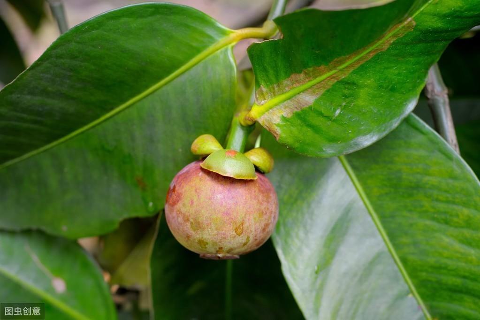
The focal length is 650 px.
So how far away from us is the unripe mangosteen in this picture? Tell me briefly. Roughly 29.6 centimeters.
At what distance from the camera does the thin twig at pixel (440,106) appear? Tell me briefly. Approximately 38.0 centimeters.
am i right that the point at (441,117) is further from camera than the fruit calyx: yes
